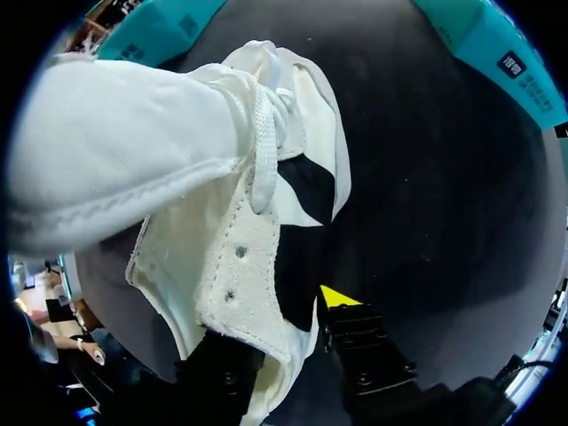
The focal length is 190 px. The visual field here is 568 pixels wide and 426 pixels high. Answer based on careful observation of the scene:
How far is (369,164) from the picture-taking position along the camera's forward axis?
14.7 centimetres

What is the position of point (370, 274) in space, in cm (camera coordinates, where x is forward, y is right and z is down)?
(15.0, 6.5, 4.9)

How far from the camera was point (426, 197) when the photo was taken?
140mm

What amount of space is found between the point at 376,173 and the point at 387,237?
5.6cm

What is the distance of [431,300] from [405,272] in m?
0.05

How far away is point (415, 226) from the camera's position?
0.14m

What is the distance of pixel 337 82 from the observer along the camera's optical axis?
5.80 inches

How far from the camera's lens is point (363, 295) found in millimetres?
151

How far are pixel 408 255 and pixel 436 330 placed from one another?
11.1cm

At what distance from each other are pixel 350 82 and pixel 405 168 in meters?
0.10

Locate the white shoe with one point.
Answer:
[116,151]

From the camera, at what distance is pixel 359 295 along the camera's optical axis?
151mm

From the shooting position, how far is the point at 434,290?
140 mm

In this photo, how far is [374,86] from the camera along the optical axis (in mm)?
142

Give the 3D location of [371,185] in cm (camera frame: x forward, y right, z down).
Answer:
(14.8, 6.3, -2.8)
